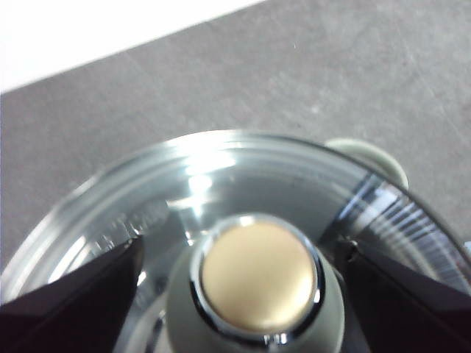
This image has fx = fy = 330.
The forward offset of the lid located at [167, 195] from the gripper's fingertips along the gripper's pointing direction is 0.091 metres.
The left/right displacement of the lid located at [167, 195] relative to the tool tip is 0.049 metres to the left.
